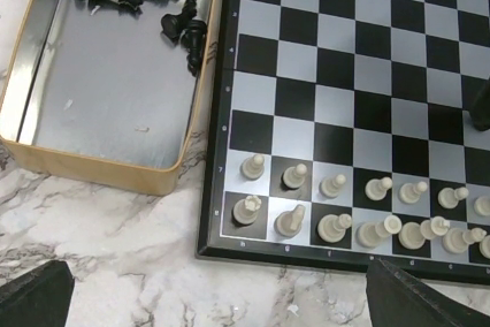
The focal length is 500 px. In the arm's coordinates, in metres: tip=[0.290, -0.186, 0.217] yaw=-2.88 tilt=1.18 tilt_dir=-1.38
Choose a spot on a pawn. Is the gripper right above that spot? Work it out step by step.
Pawn: pixel (451, 196)
Going straight down, the gripper lands at: (174, 323)
Error right in the picture ≈ 0.205 m
Error up in the picture ≈ 0.096 m
Picture right, in the arm's axes = (cos(yaw), sin(yaw)) = (cos(-2.88), sin(-2.88)) = (-0.966, -0.259)
Picture up, in the arm's axes = (-sin(yaw), cos(yaw)) = (0.259, -0.966)
Move = error right × picture right + error up × picture up = 0.205 × (-0.966, -0.259) + 0.096 × (0.259, -0.966) = (-0.173, -0.146) m
Goal = tip + move = (0.290, -0.186) + (-0.173, -0.146) = (0.117, -0.332) m
Length of the move = √((-0.173)² + (-0.146)²) = 0.226 m
Lined up (within 0.02 m)? 0.226 ≥ 0.02, so no
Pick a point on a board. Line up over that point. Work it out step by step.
Board: pixel (357, 53)
Going straight down, the gripper lands at: (174, 323)
Error right in the picture ≈ 0.135 m
Error up in the picture ≈ 0.212 m
Picture right, in the arm's axes = (cos(yaw), sin(yaw)) = (cos(-2.88), sin(-2.88)) = (-0.966, -0.259)
Picture up, in the arm's axes = (-sin(yaw), cos(yaw)) = (0.259, -0.966)
Move = error right × picture right + error up × picture up = 0.135 × (-0.966, -0.259) + 0.212 × (0.259, -0.966) = (-0.076, -0.240) m
Goal = tip + move = (0.290, -0.186) + (-0.076, -0.240) = (0.214, -0.426) m
Length of the move = √((-0.076)² + (-0.240)²) = 0.252 m
Lined up before moving (within 0.02 m)? 0.252 ≥ 0.02, so no
